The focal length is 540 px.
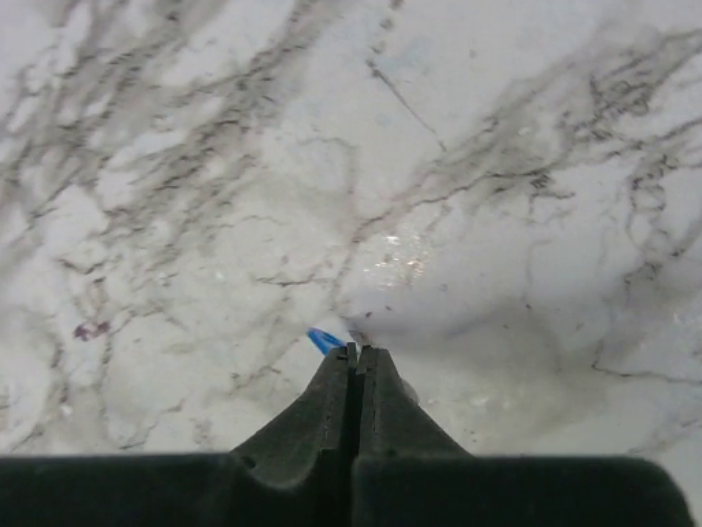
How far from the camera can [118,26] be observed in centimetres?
24.4

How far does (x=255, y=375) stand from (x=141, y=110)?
0.416 ft

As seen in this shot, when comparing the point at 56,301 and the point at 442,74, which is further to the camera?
the point at 56,301

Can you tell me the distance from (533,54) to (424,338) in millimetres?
107

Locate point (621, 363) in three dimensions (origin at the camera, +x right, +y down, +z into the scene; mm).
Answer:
(93, 34, 176)

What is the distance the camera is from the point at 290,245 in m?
0.22

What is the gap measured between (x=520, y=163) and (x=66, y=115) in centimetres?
21.0

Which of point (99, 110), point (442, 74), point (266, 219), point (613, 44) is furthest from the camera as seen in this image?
point (99, 110)

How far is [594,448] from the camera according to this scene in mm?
182

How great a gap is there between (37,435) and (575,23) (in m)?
0.33

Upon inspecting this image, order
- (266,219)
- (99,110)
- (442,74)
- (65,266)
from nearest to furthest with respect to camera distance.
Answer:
1. (442,74)
2. (266,219)
3. (99,110)
4. (65,266)

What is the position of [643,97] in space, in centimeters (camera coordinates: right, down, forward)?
(9.3, -5.2, 16.6)

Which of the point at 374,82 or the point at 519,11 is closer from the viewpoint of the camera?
the point at 519,11

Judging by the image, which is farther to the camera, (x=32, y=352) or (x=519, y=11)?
(x=32, y=352)

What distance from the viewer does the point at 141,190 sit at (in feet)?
0.82

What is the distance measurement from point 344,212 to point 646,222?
107 mm

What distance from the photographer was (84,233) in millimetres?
267

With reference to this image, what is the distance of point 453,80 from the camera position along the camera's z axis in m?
0.19

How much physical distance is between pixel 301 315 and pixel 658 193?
0.457 ft

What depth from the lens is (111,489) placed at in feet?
0.10

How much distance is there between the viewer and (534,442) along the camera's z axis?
191 millimetres

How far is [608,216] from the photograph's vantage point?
173mm

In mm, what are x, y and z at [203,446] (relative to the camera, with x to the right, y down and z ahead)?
(-70, 87, 253)
